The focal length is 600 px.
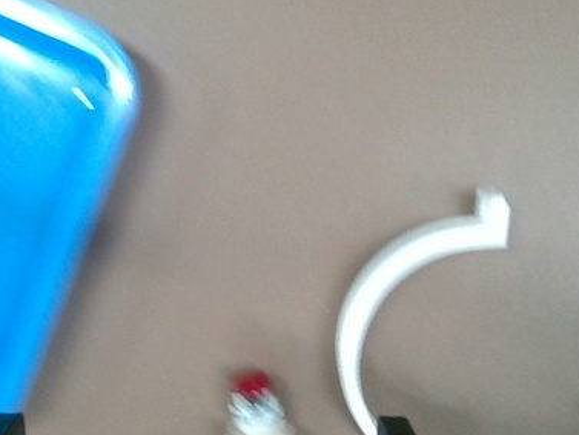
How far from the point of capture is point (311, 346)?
0.376 m

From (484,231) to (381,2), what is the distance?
0.145 metres

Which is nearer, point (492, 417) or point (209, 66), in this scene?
point (209, 66)

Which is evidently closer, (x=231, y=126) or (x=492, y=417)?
(x=231, y=126)

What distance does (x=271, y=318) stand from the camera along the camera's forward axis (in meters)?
0.374

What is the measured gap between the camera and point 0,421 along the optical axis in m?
0.136

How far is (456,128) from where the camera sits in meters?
0.362

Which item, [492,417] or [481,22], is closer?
[481,22]

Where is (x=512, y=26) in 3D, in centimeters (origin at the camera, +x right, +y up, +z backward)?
(12.8, 11.0, -35.6)

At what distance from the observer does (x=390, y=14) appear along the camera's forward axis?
354 millimetres

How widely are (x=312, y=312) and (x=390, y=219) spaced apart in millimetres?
75

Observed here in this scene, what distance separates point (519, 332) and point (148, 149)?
25.4 centimetres

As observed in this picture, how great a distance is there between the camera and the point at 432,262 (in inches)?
14.57

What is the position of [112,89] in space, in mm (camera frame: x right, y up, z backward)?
(-99, 71, -326)

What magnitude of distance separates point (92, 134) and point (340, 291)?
0.179 m

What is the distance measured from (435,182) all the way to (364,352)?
0.114 m

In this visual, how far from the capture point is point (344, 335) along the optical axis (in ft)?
1.178

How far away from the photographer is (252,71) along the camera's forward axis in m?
0.357

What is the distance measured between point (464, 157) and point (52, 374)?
29.3 cm

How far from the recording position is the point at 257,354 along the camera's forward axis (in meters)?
0.376

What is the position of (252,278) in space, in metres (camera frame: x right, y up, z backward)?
(-0.024, -0.038, -0.371)
